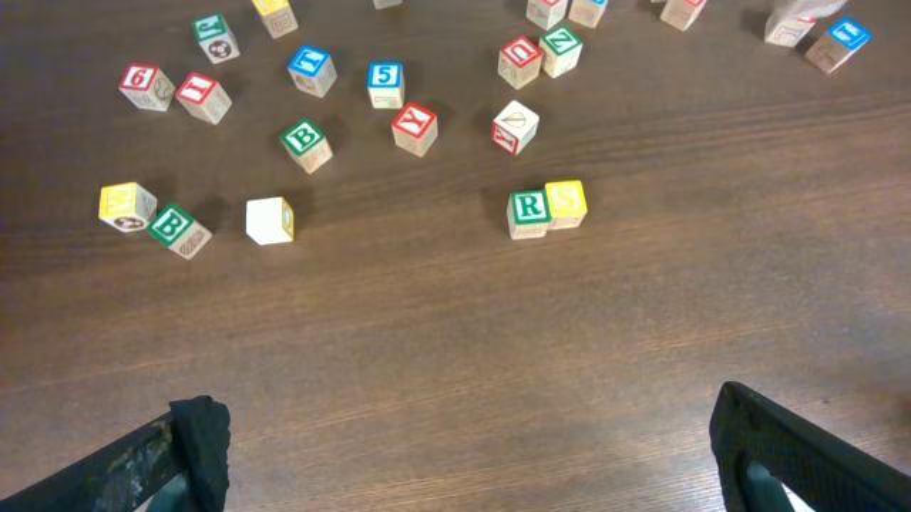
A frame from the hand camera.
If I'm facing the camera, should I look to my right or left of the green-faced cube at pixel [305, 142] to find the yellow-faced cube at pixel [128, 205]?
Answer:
right
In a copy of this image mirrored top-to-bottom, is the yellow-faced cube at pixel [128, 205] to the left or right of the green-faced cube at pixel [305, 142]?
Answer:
left
